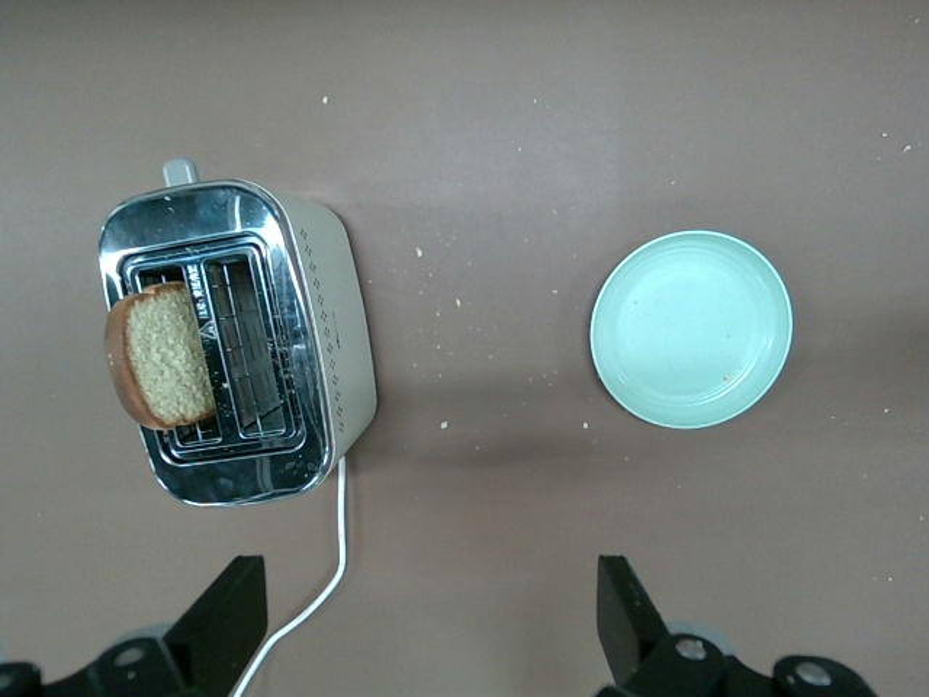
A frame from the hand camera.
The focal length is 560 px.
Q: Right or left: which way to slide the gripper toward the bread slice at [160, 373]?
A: Left.
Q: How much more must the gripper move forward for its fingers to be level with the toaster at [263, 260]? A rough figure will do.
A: Around 26 cm.
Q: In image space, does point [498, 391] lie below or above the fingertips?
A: Above.
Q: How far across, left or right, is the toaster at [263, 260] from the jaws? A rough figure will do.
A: 14 cm to the left.
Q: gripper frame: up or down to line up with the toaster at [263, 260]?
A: Up.
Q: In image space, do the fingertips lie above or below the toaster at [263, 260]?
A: Below.
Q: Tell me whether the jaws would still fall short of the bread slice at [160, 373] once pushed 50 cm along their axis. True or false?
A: False.
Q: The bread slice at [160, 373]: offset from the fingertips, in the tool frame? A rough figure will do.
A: 21 cm to the left, 3 cm up, 24 cm forward.
